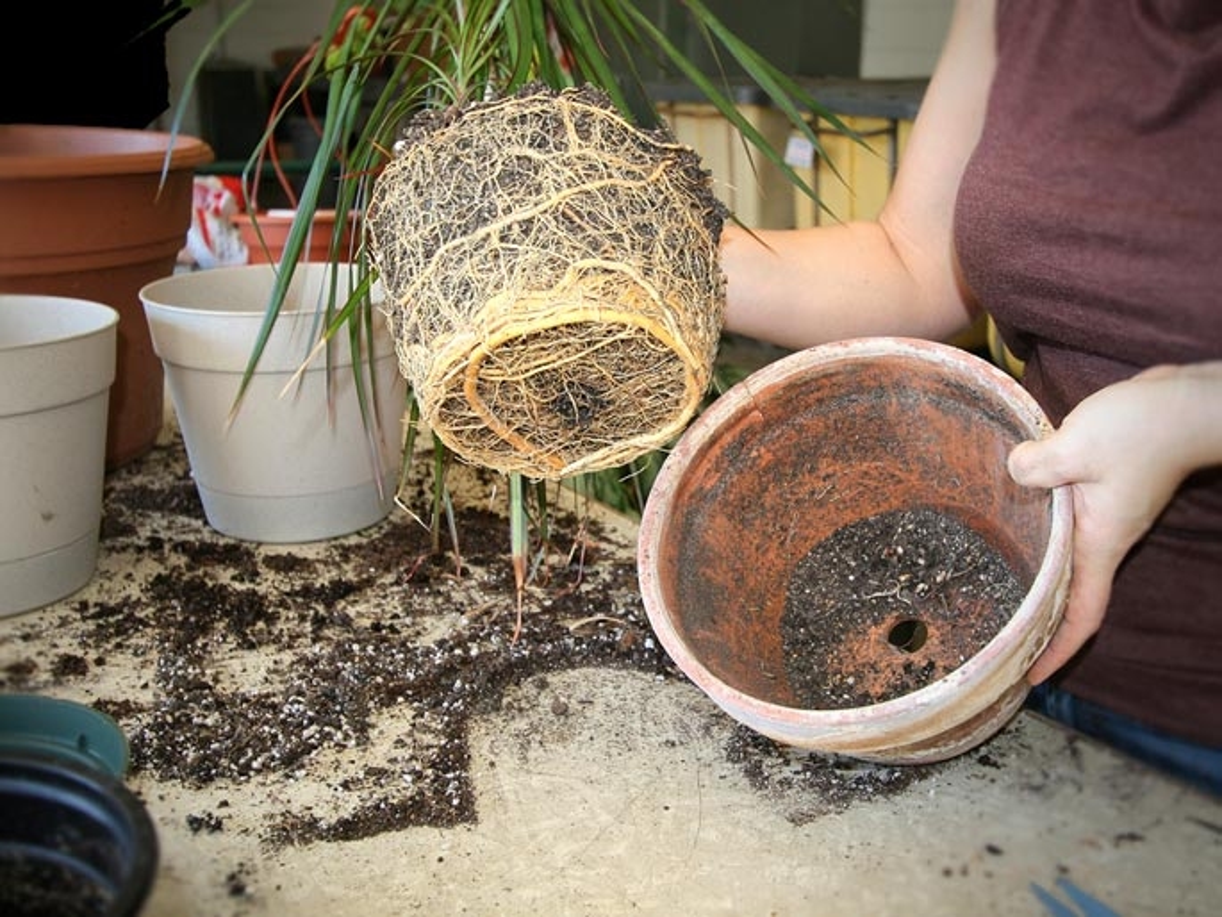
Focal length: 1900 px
Estimate, in the real 3D scene, the distance from the white plastic pot near x=280, y=411 to the pot rim near x=951, y=680. Answer in centimeters. No need to be exact.

55 centimeters

The white plastic pot near x=280, y=411 width? Answer in centimeters. No need to be exact.

15 centimeters

The pot rim near x=951, y=680 less wide than 10 centimeters? Yes or no?

no

Width of the terracotta clay pot near x=825, y=486 please. Answer in centimeters. No need to be exact.

21 centimeters

The pot rim near x=951, y=680 is how far from the camera? Answer in centimeters. No need to be exact.

79 centimeters

Which one is more in the foreground, the terracotta clay pot near x=825, y=486 or the white plastic pot near x=280, y=411?

the terracotta clay pot

